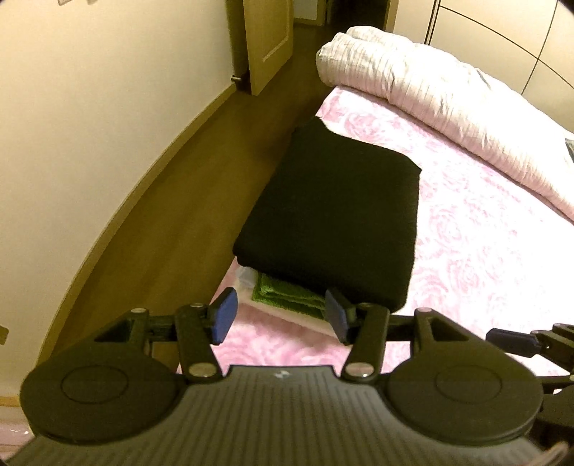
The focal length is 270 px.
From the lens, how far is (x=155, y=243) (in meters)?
1.185

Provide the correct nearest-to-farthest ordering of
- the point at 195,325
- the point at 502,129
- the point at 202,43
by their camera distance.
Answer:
the point at 195,325
the point at 502,129
the point at 202,43

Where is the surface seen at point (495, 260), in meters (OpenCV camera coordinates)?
(0.488, 0.069, 0.472)

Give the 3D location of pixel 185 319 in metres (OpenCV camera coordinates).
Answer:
(-0.036, 0.033, 0.092)

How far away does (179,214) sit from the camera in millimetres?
1262

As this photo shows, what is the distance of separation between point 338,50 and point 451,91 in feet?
1.235

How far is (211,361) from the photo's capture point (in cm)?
6.5

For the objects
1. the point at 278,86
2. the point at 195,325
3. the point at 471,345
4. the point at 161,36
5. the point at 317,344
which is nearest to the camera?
the point at 471,345

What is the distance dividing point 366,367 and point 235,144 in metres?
1.546

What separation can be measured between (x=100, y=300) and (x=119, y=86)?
3.258 ft

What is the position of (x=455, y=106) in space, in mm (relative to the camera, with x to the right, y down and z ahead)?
(494, -354, 593)

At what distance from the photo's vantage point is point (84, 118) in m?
0.799

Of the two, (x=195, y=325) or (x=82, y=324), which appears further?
(x=82, y=324)

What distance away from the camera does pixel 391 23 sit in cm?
143.5

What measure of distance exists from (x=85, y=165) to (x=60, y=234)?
0.324 m

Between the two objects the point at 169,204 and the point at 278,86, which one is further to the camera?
the point at 278,86

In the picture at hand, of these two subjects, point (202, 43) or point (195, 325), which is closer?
point (195, 325)

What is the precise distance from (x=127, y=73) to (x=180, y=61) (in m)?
0.370

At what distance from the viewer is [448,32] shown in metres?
1.238

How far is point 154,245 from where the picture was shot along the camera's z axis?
46.55 inches

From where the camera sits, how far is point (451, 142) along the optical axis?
0.654 metres

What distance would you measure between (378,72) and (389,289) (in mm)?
668

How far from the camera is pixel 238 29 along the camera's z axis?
146.1 cm
